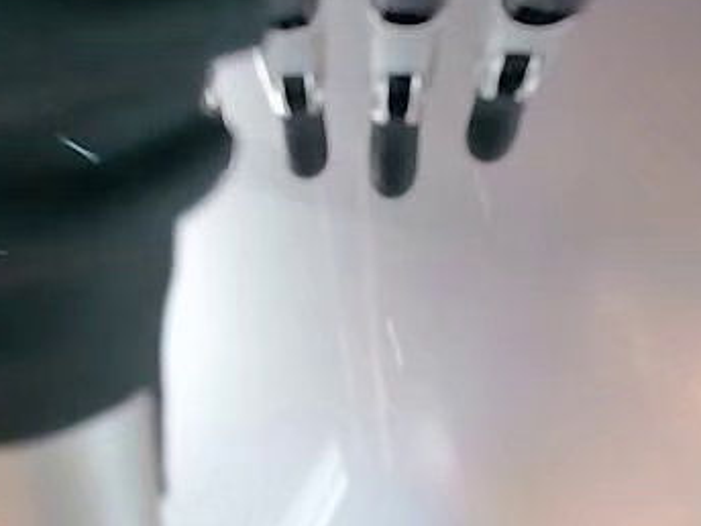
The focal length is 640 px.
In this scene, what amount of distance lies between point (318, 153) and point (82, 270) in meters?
0.119

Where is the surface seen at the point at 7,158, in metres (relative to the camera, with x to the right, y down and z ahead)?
(-0.034, -0.010, 0.064)

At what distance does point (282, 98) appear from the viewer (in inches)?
6.53

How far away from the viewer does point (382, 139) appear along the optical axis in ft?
0.608

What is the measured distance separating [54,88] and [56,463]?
0.050 meters

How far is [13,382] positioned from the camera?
0.075m

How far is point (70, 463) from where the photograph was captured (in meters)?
0.084

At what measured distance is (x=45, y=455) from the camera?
8.1cm

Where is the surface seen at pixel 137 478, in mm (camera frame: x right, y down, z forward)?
(-40, 41, 116)

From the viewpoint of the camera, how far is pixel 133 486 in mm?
116

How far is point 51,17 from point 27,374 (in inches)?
1.62

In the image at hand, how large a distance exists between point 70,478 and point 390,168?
5.12 inches

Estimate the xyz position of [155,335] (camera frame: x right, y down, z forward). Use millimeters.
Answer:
(-27, 10, 88)

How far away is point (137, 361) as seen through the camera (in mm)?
85

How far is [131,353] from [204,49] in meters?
0.040

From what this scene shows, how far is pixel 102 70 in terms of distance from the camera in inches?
2.48

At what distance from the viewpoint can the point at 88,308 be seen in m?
0.075

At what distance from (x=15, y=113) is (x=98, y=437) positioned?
4.6 cm
